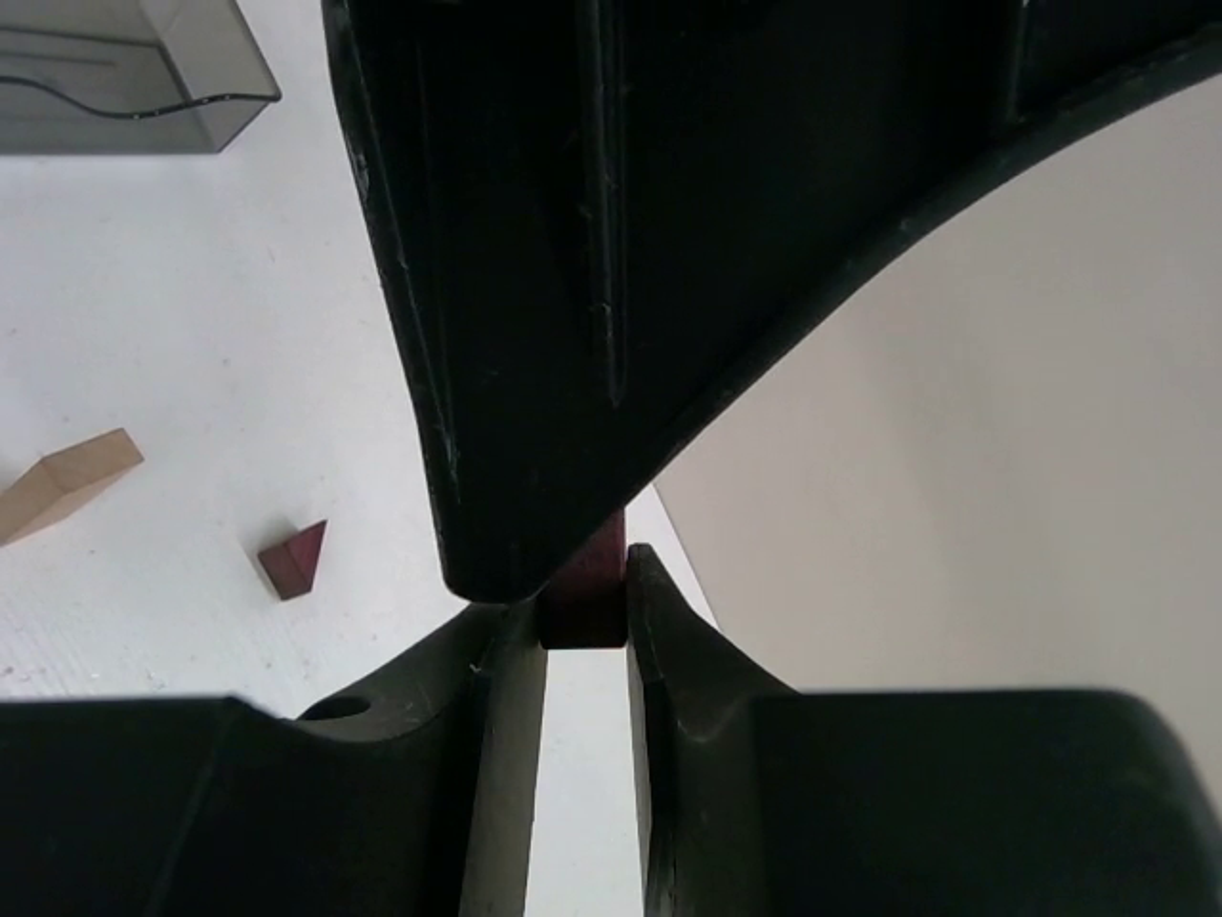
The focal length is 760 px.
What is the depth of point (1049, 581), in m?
0.531
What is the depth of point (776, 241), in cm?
8.1
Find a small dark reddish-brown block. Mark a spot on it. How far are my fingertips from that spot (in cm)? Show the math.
Where the fingertips would meet: pixel (588, 561), depth ≈ 14.9 cm
Small dark reddish-brown block: pixel (291, 562), depth ≈ 37.7 cm
Ahead = object depth - fingertip depth = 37.7 - 14.9 = 22.8 cm
Right of the fingertips ≈ -15.7 cm
Down from the fingertips ≈ 3.0 cm
Distance = sqrt(ahead^2 + right^2 + down^2) = sqrt(22.8^2 + (-15.7)^2 + 3.0^2) = 27.8 cm
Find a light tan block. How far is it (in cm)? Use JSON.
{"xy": [79, 472], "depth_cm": 25.9}
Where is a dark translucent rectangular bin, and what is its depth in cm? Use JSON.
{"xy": [100, 75], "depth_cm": 39.7}
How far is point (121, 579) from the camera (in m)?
0.339
